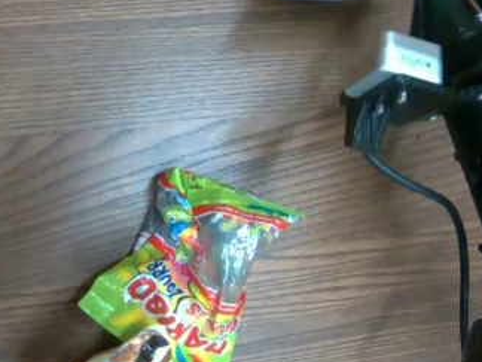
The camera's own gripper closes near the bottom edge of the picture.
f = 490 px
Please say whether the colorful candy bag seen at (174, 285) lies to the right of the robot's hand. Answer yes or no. no
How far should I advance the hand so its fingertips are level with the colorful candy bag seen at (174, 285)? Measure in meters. 0.222 m
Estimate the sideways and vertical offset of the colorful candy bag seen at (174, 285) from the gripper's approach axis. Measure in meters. 0.021 m left / 0.165 m down
